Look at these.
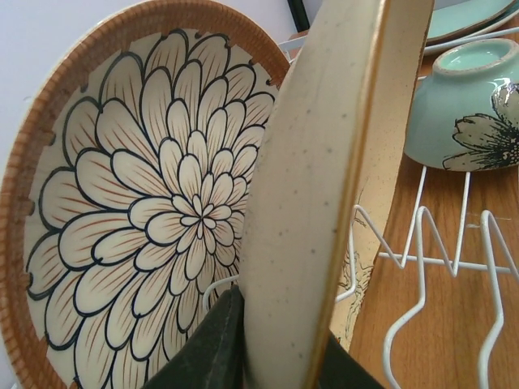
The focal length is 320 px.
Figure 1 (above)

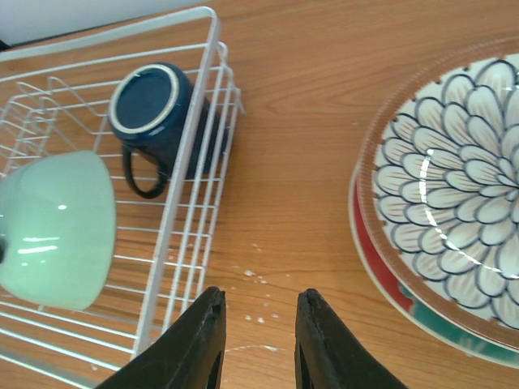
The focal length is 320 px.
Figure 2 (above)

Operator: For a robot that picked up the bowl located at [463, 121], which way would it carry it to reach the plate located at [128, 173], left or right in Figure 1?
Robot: left
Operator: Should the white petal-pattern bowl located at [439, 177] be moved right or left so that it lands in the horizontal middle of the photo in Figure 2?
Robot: left
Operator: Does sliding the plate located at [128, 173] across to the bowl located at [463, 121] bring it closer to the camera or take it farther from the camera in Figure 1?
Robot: farther
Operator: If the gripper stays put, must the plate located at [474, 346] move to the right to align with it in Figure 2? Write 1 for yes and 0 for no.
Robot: 0
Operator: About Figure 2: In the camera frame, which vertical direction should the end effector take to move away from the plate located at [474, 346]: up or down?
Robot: up
